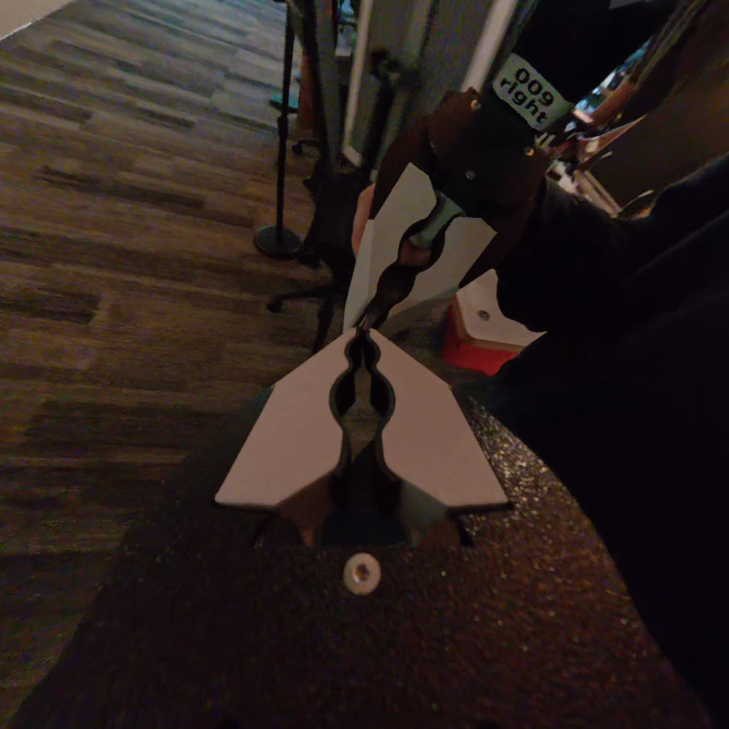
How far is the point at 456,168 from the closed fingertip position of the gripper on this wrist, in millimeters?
110

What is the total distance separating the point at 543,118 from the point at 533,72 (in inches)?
1.03

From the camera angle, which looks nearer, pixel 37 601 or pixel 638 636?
pixel 638 636

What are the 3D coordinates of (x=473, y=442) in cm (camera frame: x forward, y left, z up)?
(7.9, -2.8, -2.0)

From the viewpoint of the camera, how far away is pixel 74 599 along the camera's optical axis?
809 millimetres

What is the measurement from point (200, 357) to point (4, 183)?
4.222 feet

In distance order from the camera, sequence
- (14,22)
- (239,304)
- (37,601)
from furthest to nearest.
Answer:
(14,22)
(239,304)
(37,601)

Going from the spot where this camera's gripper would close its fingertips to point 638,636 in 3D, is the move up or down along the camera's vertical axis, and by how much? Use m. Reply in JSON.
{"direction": "down", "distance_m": 0.056}

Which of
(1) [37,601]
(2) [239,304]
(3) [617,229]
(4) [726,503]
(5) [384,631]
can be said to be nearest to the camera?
(5) [384,631]

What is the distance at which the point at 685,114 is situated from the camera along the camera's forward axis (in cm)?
86.2

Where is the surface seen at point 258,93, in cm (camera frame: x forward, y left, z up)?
(250.5, 86.6, 221.6)

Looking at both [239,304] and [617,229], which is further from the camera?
[239,304]

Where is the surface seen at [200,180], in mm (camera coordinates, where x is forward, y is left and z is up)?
(1781, 956, 1071)

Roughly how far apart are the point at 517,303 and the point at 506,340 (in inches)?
17.45

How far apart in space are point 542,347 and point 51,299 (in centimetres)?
167.5

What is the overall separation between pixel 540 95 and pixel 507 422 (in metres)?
0.241

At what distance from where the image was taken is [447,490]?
67 millimetres

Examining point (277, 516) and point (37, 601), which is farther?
point (37, 601)

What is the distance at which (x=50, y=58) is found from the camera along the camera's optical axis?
196.7 cm

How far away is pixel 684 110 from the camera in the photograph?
86.4 cm

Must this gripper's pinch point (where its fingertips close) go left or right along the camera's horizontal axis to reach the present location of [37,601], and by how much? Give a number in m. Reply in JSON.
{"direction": "left", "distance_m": 0.846}

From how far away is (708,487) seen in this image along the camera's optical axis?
0.151 m

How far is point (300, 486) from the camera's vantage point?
0.067 meters

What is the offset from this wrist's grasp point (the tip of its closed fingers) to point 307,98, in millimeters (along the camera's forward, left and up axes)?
(2071, 413, 1922)

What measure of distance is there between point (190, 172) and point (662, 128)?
2.138m

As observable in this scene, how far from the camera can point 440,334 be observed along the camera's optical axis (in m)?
1.652

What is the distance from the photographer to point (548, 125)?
169 mm
